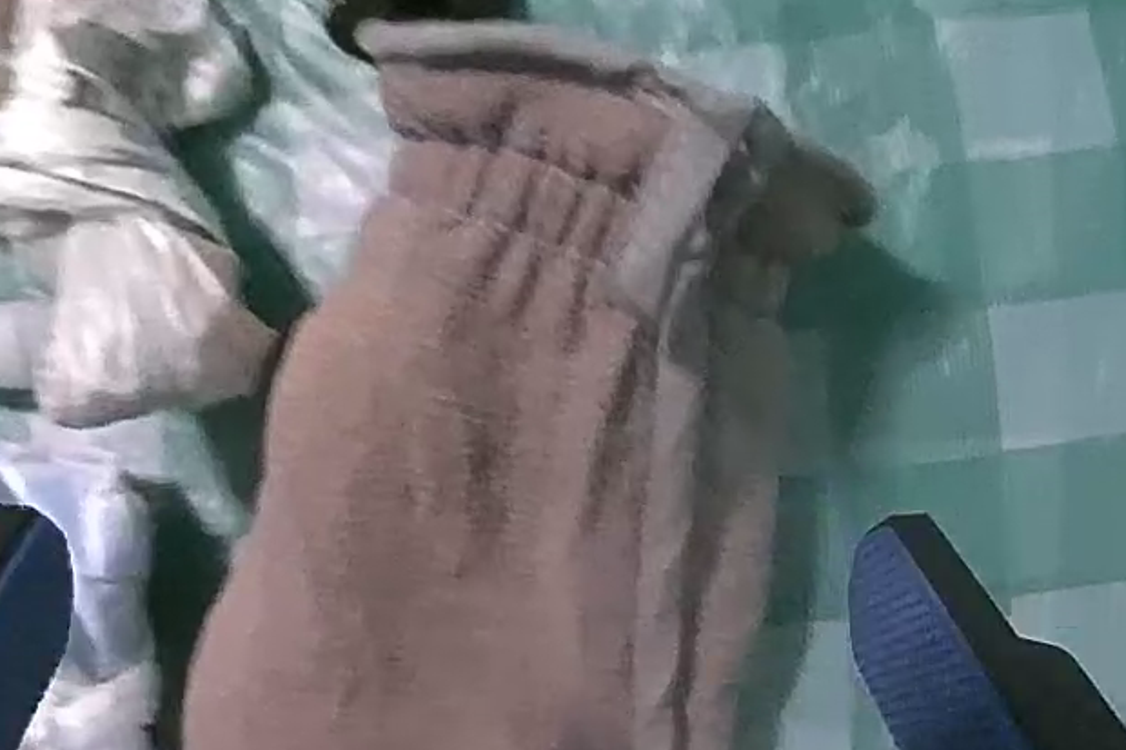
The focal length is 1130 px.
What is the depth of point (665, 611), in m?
0.177
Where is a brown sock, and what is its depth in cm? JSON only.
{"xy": [505, 513], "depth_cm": 18.1}
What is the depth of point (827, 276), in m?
0.214
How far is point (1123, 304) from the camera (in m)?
0.200
